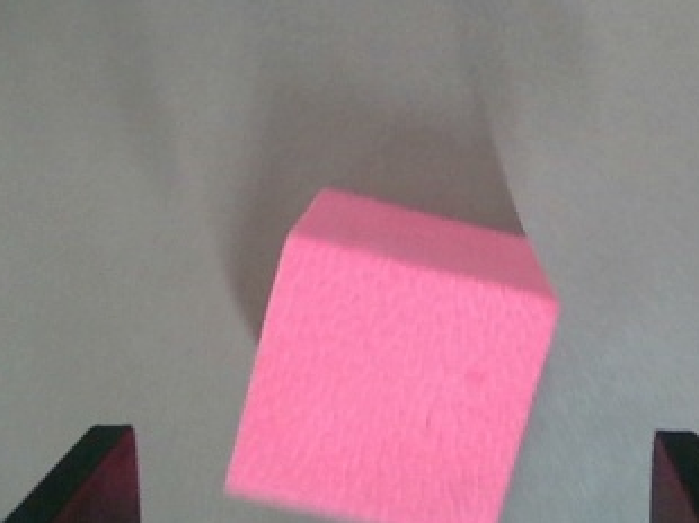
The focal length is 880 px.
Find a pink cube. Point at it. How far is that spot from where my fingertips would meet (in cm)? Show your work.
Where the fingertips would meet: pixel (394, 479), depth ≈ 16.4 cm
Pink cube: pixel (409, 318), depth ≈ 18.4 cm
Forward = object depth − fingertip depth = 18.4 − 16.4 = 2.0 cm
Right of the fingertips ≈ 0.2 cm
Down from the fingertips ≈ -2.7 cm
Distance = √(forward² + right² + down²) = √(2.0² + 0.2² + (-2.7)²) = 3.4 cm
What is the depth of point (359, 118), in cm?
24.1
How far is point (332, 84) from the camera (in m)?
0.239
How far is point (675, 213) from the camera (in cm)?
24.5
